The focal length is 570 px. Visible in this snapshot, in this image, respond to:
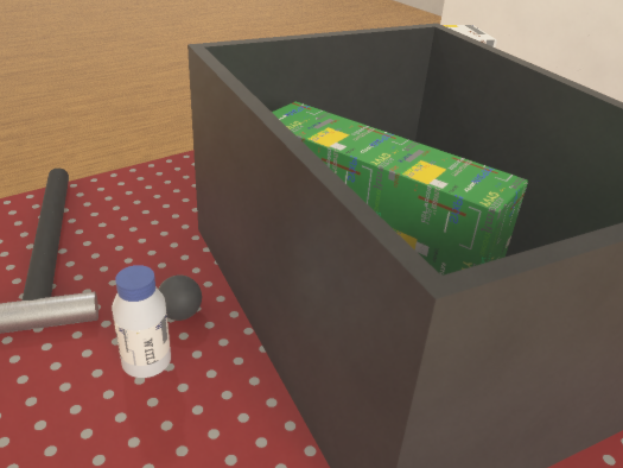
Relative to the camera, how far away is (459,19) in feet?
3.307

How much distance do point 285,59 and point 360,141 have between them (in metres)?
0.159

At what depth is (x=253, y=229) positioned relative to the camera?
48.1 centimetres

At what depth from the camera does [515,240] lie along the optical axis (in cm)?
61.2

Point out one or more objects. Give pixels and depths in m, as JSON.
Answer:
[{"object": "hammer", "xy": [38, 279], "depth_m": 0.546}, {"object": "bottle", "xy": [140, 323], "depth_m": 0.455}, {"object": "ball", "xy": [180, 297], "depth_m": 0.524}]

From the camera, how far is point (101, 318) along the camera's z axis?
544 millimetres

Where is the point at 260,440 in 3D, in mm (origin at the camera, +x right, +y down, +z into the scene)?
(-40, 159, 448)

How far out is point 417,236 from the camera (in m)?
0.462

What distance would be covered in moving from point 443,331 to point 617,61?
2.360 feet

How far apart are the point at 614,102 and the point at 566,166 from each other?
7.3cm

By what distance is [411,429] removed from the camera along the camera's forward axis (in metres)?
0.315

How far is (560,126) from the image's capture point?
52.7cm

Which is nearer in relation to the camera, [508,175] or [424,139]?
[508,175]

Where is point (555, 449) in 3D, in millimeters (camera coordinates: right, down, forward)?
(181, 159, 433)

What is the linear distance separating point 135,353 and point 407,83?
432mm

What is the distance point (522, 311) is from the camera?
11.84 inches

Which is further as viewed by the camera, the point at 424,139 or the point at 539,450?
the point at 424,139
